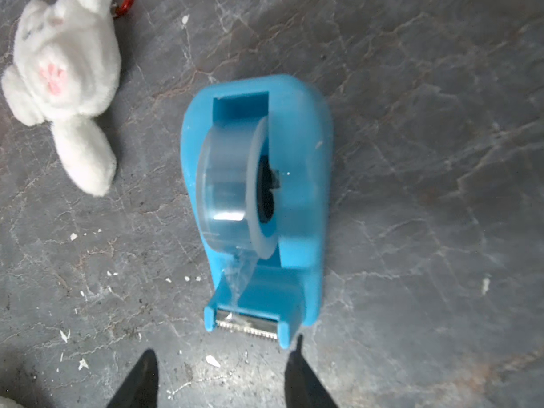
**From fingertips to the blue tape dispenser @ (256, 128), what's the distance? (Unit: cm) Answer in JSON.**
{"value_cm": 7.2}

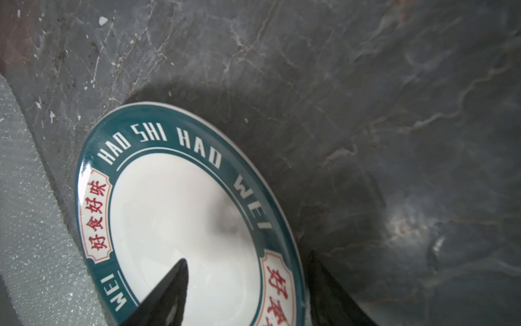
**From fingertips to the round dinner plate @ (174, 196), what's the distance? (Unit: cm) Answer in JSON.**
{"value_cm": 6.5}

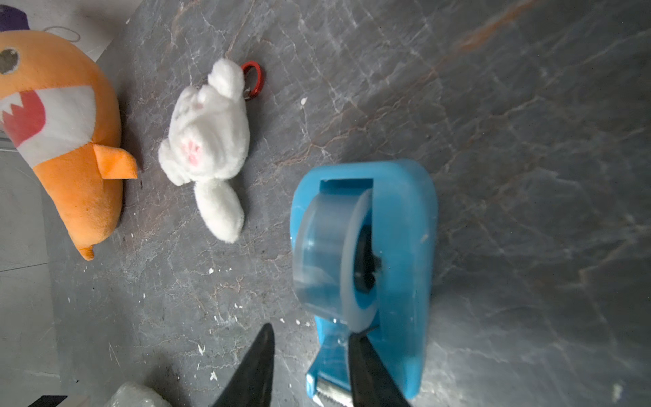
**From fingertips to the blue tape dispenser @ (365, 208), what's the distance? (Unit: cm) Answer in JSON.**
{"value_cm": 5.4}

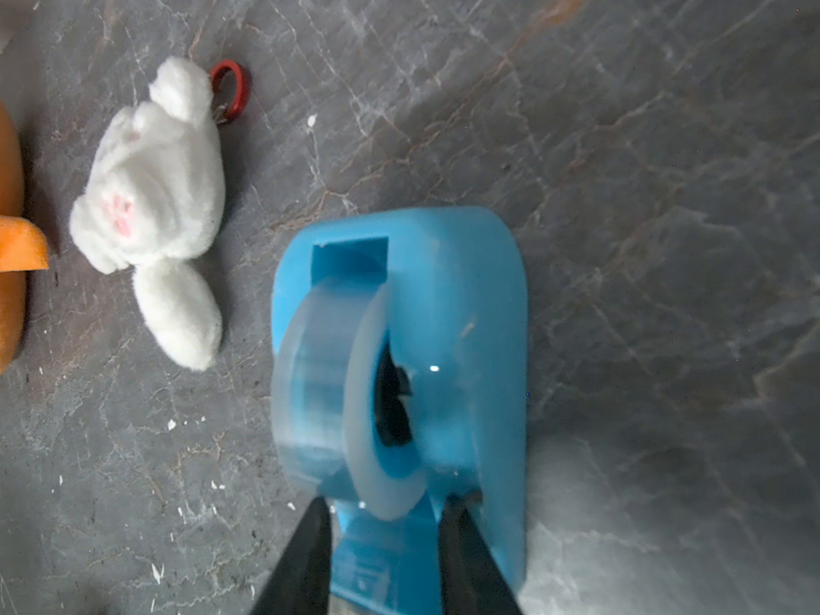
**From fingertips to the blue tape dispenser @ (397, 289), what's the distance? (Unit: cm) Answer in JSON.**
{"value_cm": 4.9}

